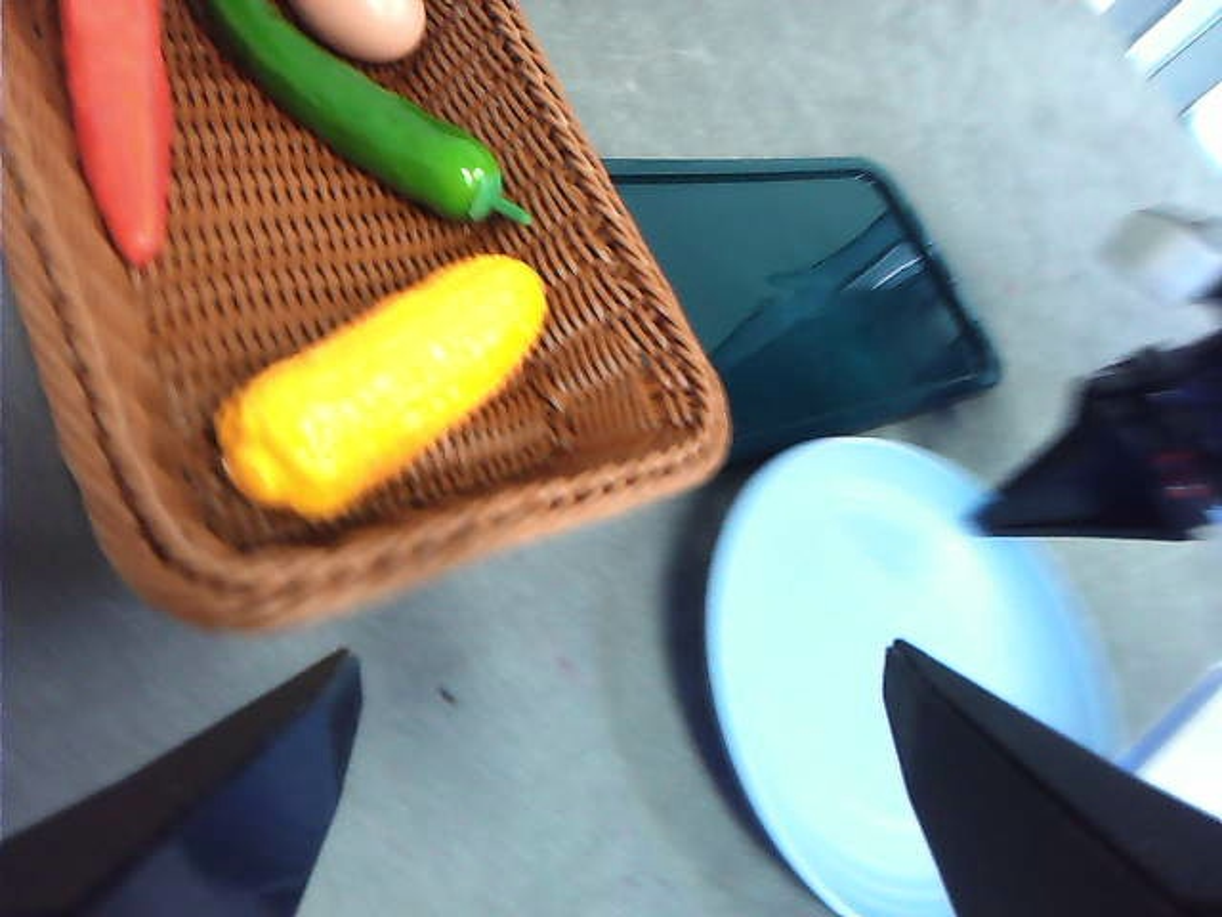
- depth order the red-orange carrot vs the green pepper - farther: the green pepper
- the corn aperture needed: 4.3 cm
